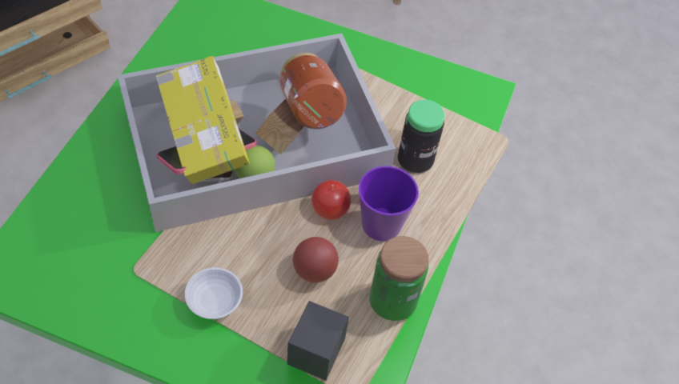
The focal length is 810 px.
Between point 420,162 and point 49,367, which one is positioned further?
point 49,367

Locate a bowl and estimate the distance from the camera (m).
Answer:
(214, 293), 1.169 m

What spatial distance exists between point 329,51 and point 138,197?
41.3 centimetres

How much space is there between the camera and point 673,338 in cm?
215.8

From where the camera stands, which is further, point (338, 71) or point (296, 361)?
point (338, 71)

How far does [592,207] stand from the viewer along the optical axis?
238.7 cm

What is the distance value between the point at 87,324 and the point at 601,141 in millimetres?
1858

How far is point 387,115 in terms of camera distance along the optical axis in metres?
1.392

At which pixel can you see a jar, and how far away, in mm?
(312, 91), 1209 mm

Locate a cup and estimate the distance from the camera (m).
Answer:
(387, 198), 1.258 m

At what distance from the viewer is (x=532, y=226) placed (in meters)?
2.332

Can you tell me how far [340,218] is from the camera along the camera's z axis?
4.144ft

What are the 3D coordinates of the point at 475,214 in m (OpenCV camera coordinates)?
(0.391, 0.063, 2.344)

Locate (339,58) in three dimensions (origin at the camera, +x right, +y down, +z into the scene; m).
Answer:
(-0.001, -0.231, 1.412)

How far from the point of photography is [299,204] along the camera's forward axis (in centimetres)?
127.3

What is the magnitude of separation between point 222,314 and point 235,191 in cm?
18.9

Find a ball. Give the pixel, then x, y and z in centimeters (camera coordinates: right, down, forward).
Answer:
[315, 259], at (-3.3, 9.5, 114.5)

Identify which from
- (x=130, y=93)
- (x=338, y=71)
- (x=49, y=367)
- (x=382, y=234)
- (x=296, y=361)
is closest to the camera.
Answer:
(x=296, y=361)

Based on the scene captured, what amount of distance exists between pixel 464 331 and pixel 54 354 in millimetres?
1036

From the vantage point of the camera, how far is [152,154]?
51.42 inches

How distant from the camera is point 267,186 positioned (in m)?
1.224
